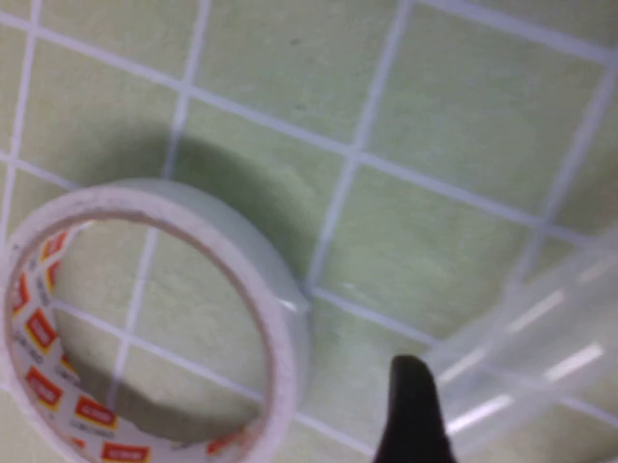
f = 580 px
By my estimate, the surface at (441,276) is 16.4 cm from the camera.
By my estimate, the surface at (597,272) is 15.1 cm from the camera.
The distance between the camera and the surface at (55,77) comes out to 18.2 cm.
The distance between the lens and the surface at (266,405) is 16.6 cm.
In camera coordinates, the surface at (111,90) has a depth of 17.8 cm.
